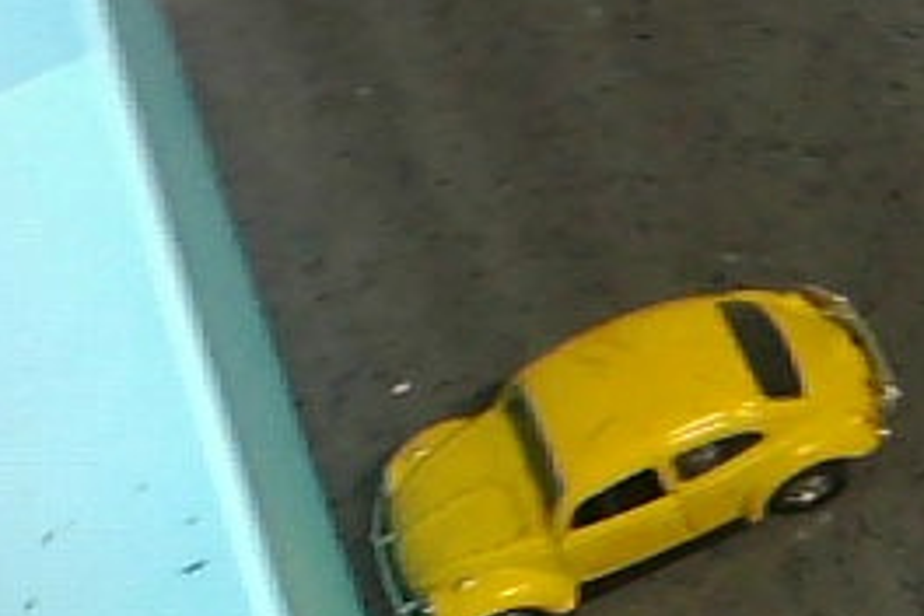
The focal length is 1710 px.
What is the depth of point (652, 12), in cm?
42.4
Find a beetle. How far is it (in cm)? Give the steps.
Position in the image: (638, 463)
Edge pixels: (378, 561), (874, 341)
Size in the image = sqrt((874 - 378)**2 + (561 - 341)**2) = 543 px
True size ~ 11.5 cm
Distance from the camera = focal length * true size / size in the image = 1710 * 11.5 / 543 = 36.2 cm
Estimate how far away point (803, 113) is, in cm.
40.0
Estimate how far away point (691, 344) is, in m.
0.338
